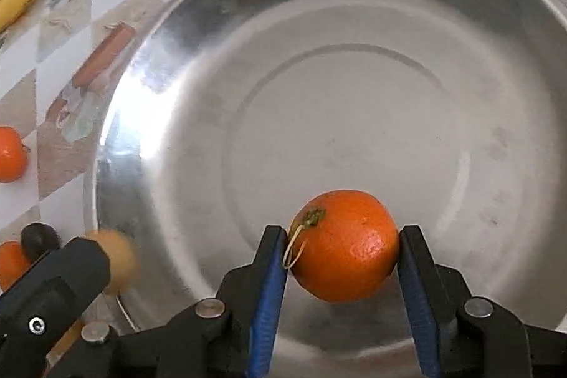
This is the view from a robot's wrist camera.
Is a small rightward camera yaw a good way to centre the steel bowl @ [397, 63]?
yes
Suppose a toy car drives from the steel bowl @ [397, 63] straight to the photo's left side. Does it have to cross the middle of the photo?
yes
